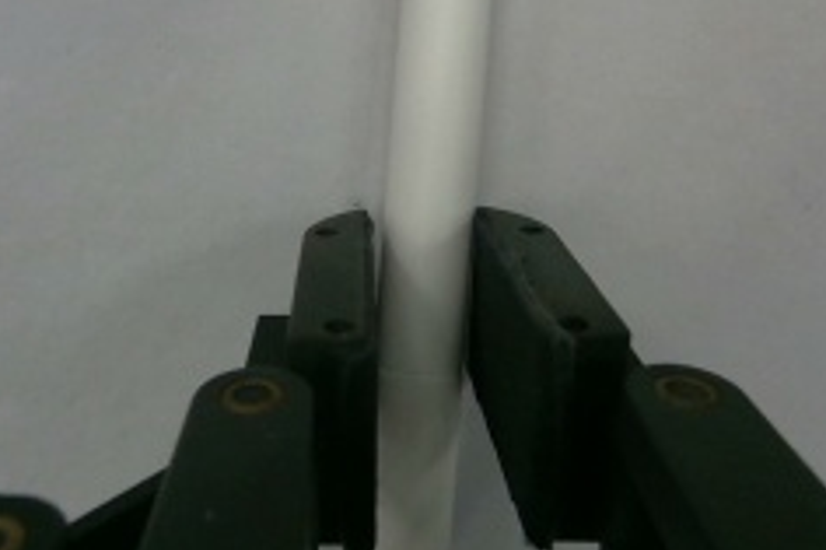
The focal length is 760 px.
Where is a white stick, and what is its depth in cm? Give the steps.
Pixel: (414, 208)
Edges: (385, 184), (472, 191)
Size in pixels = √((472 − 385)² + (191 − 184)²) = 87 px
Actual size ≈ 1.1 cm
Distance from the camera = focal length × actual size ÷ size in pixels = 760 × 1.1 ÷ 87 = 9.6 cm
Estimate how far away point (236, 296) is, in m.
0.109
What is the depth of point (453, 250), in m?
0.092
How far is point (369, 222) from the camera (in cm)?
10.1
